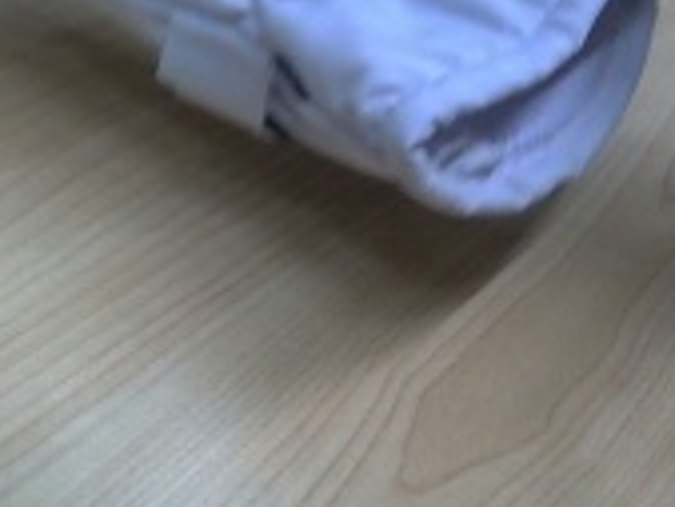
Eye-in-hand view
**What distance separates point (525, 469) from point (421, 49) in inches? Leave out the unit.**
3.2

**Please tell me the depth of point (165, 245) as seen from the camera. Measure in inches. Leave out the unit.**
8.1

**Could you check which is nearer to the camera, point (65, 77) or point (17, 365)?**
point (17, 365)

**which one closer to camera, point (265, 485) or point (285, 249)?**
point (265, 485)

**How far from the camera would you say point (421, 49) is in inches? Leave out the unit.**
6.4

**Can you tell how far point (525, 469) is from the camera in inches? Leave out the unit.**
6.5

